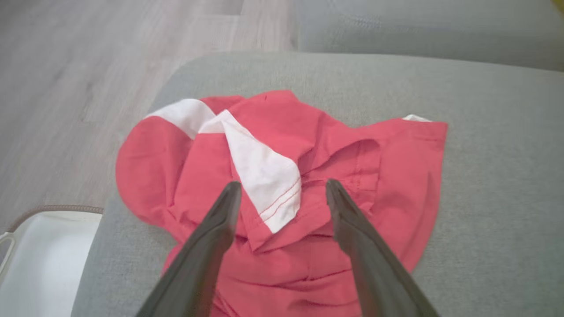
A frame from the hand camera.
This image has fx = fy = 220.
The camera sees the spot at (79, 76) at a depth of 839 millimetres.
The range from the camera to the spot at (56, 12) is 1096 millimetres.
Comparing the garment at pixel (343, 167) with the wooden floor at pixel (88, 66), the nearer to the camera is the garment.
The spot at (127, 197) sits 169 millimetres from the camera.
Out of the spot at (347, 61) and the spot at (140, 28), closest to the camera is the spot at (347, 61).
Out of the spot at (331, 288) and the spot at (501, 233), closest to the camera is the spot at (331, 288).
